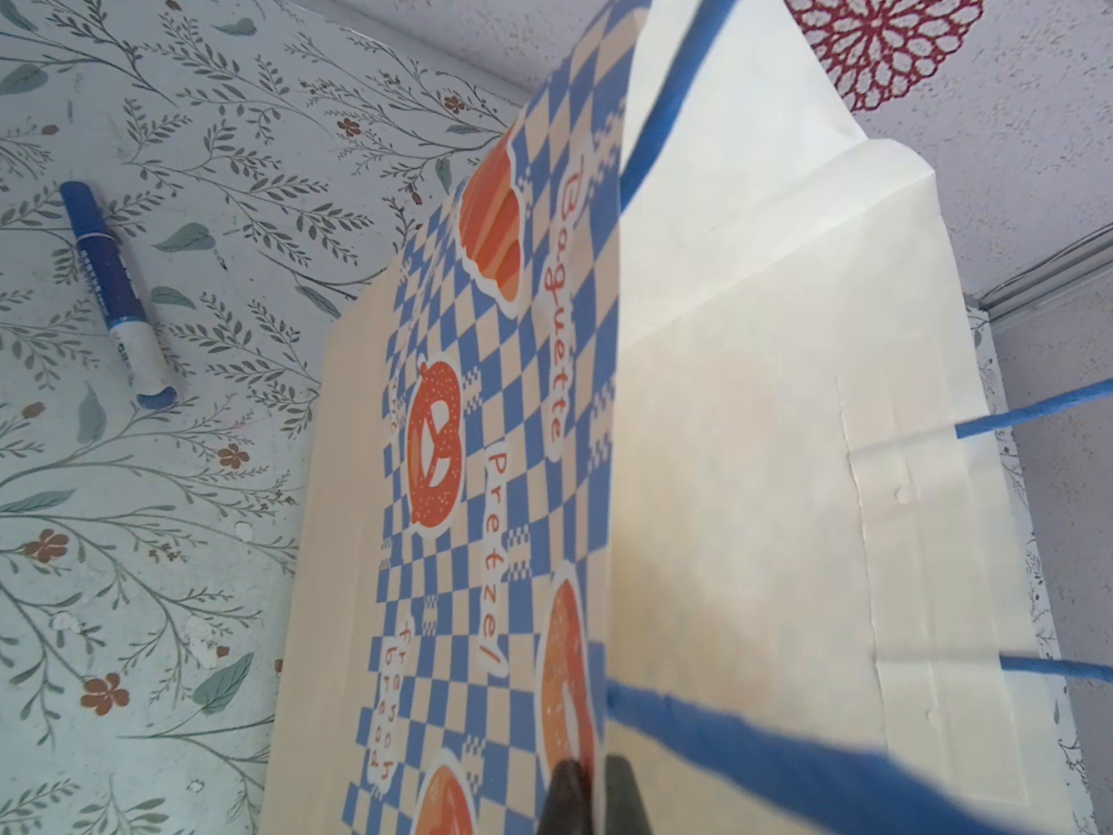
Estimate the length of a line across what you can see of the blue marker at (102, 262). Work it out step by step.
True size ≈ 13.6 cm
Edges: (68, 181), (163, 408)
Size in the image = sqrt((163 - 68)^2 + (408 - 181)^2) = 246 px
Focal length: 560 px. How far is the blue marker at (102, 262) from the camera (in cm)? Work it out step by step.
Depth = focal length * true size / size in the image = 560 * 13.6 / 246 = 31.0 cm
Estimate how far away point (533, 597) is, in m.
0.108
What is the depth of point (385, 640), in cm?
17.6
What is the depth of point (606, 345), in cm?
9.4
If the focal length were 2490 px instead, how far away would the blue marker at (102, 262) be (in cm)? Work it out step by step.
Depth = focal length * true size / size in the image = 2490 * 13.6 / 246 = 137.7 cm
